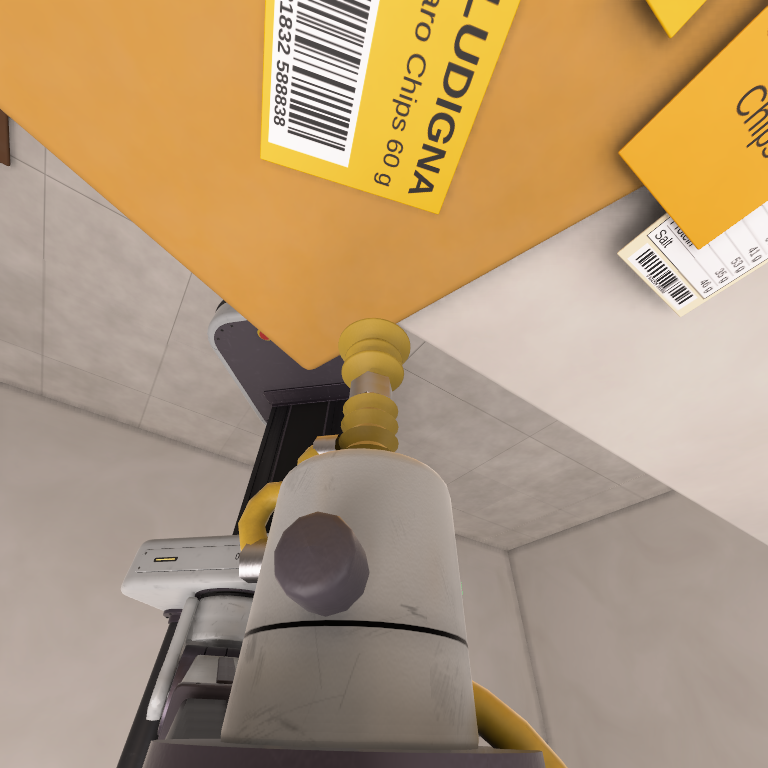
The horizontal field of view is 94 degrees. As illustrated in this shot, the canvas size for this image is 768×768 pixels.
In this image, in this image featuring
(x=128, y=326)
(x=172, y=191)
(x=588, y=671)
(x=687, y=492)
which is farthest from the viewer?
(x=588, y=671)

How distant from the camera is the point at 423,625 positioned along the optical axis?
0.054m

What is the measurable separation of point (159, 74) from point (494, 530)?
2.834 metres

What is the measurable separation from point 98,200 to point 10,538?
125.6cm

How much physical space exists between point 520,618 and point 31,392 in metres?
3.159

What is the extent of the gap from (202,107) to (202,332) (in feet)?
4.067

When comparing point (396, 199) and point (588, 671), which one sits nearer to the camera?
point (396, 199)

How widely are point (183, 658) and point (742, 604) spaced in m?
2.394

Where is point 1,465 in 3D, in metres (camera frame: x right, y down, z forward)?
(-1.505, 0.321, 1.412)

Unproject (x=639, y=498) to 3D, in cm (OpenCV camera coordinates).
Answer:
(157.0, 70.4, 220.6)

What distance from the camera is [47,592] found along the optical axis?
129.1 centimetres

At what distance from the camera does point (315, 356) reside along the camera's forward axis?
1.315 ft

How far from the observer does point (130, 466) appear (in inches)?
65.71

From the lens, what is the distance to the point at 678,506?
81.35 inches

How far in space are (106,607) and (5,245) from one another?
4.283 ft

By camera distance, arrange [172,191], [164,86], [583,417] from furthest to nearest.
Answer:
[583,417], [172,191], [164,86]

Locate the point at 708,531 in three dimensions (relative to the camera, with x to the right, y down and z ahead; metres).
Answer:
(1.730, 0.786, 1.913)

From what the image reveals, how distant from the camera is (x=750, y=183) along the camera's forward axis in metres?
0.256

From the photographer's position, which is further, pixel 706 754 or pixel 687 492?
pixel 706 754

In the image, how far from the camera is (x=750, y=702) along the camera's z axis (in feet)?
5.131

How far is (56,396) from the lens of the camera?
1.628 meters

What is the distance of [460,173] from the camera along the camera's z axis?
0.878 feet

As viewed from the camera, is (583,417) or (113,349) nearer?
(583,417)
